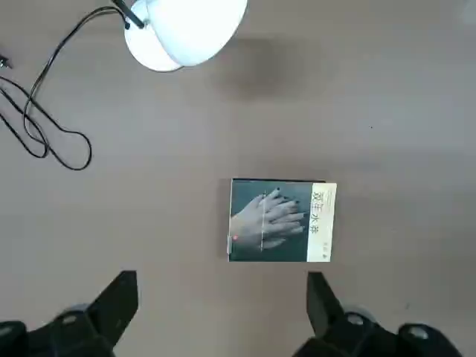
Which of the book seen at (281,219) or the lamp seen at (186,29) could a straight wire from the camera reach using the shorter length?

The lamp.

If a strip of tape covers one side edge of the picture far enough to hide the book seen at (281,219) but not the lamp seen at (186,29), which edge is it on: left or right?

Right.

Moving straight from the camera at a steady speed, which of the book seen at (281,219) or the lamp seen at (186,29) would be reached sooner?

The lamp.

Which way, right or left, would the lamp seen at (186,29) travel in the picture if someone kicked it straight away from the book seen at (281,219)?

Left.

